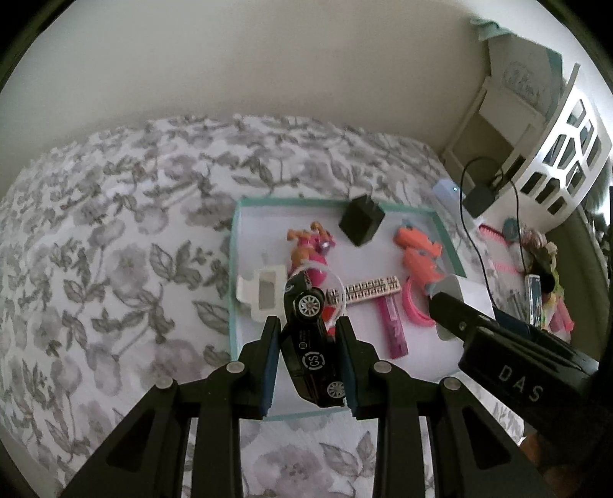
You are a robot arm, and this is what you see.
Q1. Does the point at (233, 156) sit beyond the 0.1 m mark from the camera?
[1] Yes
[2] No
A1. 1

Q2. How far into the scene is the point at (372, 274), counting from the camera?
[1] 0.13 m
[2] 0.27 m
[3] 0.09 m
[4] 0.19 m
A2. 2

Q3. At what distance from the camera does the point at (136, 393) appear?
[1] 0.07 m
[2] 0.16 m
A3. 2

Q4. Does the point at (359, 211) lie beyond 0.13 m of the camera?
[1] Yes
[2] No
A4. 1

